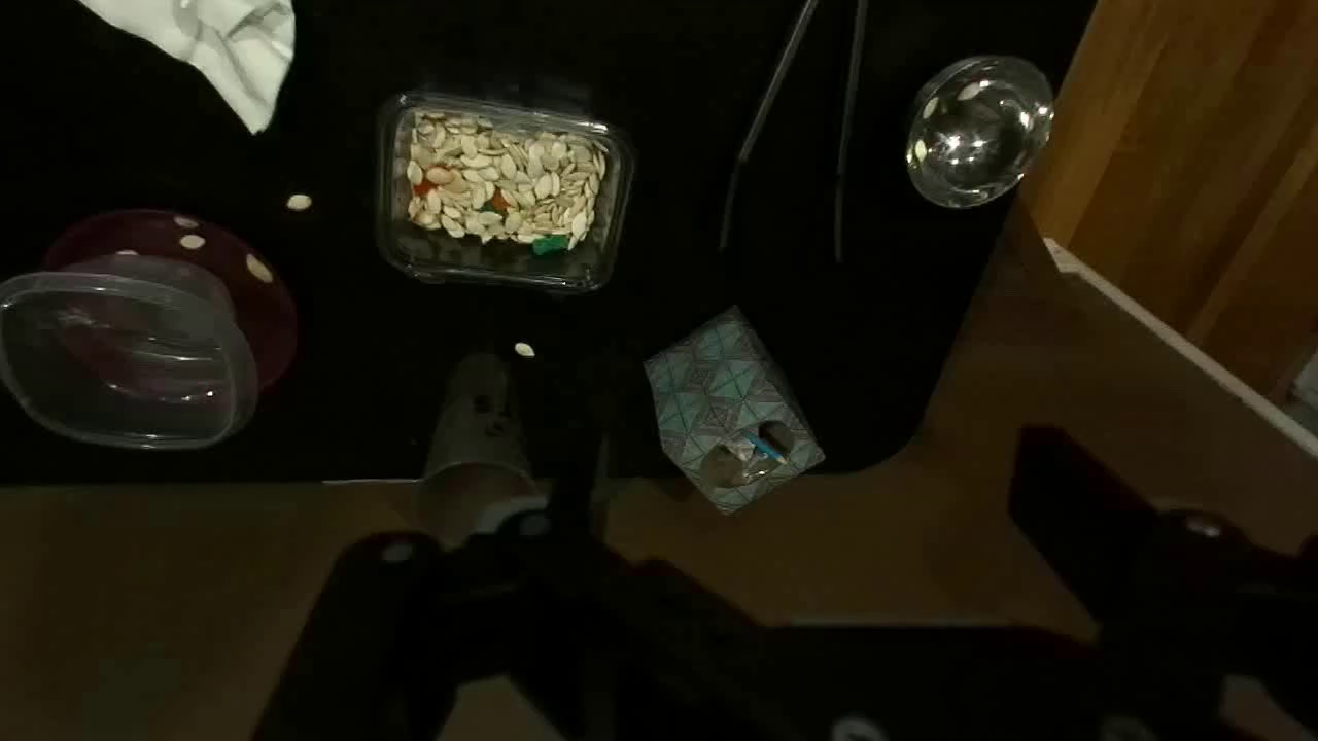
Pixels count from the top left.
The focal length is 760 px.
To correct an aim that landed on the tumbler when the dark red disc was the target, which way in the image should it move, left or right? Left.
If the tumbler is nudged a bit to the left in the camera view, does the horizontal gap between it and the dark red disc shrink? Yes.
